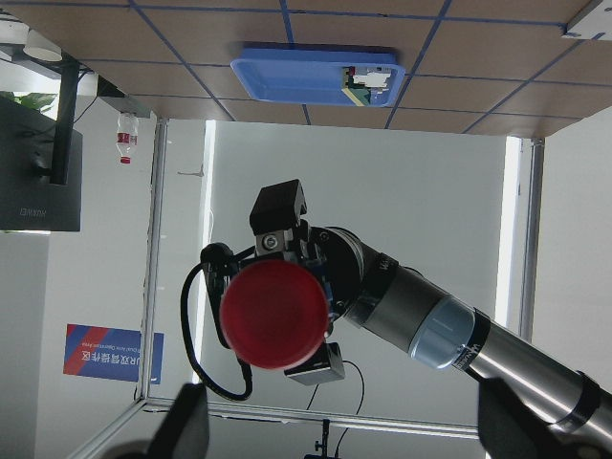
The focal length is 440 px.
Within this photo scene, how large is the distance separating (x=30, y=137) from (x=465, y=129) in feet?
3.925

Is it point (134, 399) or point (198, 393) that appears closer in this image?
point (198, 393)

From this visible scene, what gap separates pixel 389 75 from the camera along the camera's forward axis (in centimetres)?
83.9

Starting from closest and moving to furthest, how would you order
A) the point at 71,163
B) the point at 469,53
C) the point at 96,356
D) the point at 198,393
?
the point at 198,393 < the point at 469,53 < the point at 71,163 < the point at 96,356

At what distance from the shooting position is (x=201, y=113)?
52.31 inches

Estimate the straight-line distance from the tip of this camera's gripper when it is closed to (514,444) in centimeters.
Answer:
6.0

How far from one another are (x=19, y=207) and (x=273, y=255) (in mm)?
1105

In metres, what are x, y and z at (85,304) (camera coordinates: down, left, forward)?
(0.428, 1.269, 2.535)

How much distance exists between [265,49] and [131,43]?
260 mm

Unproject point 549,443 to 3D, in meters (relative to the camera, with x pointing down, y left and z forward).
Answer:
(0.053, -0.060, 0.110)

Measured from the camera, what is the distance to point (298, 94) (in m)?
1.045

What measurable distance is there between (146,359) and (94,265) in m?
1.368

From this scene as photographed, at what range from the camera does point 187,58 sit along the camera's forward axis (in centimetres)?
91.0

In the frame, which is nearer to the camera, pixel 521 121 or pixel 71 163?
pixel 521 121

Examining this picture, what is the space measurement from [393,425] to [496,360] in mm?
940

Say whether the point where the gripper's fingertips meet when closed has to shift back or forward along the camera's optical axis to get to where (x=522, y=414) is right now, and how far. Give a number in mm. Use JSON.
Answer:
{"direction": "back", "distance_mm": 41}

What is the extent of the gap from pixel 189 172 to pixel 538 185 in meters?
1.809

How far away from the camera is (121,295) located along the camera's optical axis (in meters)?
2.518

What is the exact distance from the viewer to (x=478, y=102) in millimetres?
1075

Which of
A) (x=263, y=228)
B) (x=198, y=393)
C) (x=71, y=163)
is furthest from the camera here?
(x=71, y=163)

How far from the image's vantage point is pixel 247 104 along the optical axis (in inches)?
47.50

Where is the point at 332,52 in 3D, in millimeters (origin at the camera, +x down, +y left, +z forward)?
(-328, -45, 822)

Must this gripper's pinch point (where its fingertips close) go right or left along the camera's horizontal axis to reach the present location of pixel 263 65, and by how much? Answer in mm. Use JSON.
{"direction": "left", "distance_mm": 103}

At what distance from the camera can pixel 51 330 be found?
2.553m

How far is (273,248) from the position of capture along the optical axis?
0.825 feet

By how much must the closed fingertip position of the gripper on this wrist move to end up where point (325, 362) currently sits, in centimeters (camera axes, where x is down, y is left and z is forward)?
(2.3, 0.1, 11.0)

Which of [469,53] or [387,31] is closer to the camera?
[387,31]
